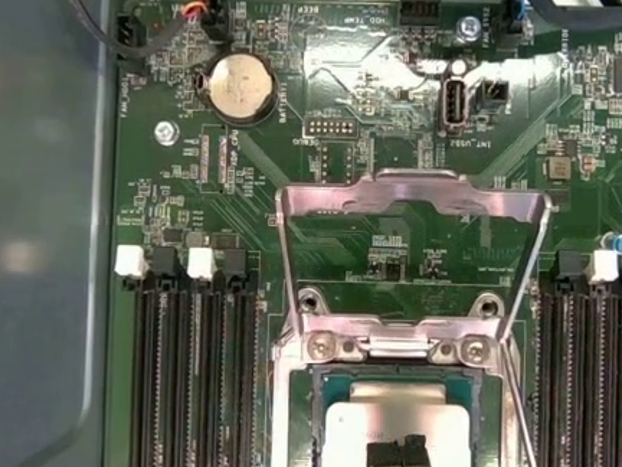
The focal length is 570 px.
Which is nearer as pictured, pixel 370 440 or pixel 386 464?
pixel 386 464

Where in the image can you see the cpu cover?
(411, 201)

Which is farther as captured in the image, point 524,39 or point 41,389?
point 524,39

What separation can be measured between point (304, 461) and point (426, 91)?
0.12m

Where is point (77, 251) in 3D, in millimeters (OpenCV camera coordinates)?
(-66, 5, 169)

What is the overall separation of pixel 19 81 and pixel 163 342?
8.3 cm

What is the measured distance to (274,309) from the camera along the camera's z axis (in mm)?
179

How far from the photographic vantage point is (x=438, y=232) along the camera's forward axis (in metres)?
0.17

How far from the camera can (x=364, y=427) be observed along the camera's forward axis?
0.17 metres

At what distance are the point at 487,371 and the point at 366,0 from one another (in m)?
0.12

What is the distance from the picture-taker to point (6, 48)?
134mm

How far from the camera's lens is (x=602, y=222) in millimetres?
170

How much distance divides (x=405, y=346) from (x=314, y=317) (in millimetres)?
29

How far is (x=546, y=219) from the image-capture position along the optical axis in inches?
4.80

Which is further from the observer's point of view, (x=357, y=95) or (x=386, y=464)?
(x=357, y=95)

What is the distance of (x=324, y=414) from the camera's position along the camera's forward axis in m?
0.17

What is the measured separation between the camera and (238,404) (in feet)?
0.58

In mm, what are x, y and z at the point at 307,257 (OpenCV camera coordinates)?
(-1, 7, 179)
